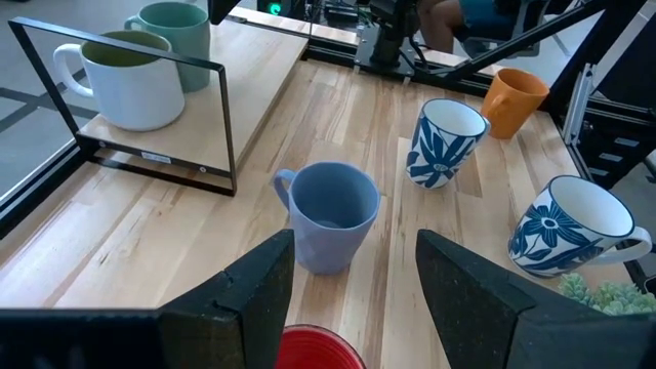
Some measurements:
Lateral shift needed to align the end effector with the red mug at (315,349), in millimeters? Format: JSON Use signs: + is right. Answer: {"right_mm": -21}
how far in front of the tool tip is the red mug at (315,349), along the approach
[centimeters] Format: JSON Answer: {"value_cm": 8.8}
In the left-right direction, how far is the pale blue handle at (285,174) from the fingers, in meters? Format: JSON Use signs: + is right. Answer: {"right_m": -0.058}
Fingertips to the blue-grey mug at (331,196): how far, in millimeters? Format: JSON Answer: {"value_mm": 264}
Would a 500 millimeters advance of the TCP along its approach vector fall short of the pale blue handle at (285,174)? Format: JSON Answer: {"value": false}
